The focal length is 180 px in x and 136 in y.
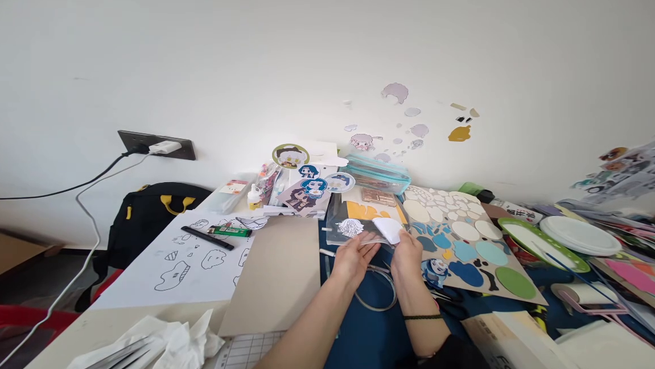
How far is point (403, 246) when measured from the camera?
0.333m

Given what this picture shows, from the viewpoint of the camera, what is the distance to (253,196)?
45.4 cm

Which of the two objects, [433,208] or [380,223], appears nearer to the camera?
[380,223]

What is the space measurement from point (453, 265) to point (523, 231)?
0.941ft

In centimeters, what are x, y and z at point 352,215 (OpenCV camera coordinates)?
(6.1, 9.5, 42.8)

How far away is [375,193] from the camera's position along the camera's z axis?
501mm

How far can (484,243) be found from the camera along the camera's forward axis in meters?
0.453

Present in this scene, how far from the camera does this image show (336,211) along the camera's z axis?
44.6 centimetres

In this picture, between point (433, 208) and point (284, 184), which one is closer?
point (284, 184)

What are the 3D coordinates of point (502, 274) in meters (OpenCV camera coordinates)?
(0.382, 0.259, 0.390)

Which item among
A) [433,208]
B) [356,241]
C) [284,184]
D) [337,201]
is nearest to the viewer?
[356,241]

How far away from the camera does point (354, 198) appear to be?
0.477 m

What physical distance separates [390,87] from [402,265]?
49.6 centimetres

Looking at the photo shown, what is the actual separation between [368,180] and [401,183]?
0.317 ft

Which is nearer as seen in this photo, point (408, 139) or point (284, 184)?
point (284, 184)

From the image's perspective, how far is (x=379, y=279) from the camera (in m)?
0.372

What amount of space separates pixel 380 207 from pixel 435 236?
0.544ft

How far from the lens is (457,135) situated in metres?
0.506

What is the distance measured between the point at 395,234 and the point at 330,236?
13.8cm

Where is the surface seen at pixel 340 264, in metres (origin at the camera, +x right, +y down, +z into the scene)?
(0.024, 0.177, 0.315)

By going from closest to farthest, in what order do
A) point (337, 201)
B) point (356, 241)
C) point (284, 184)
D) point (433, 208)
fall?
point (356, 241) → point (284, 184) → point (337, 201) → point (433, 208)

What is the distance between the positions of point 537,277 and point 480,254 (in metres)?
0.184

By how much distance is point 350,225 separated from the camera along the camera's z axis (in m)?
0.400
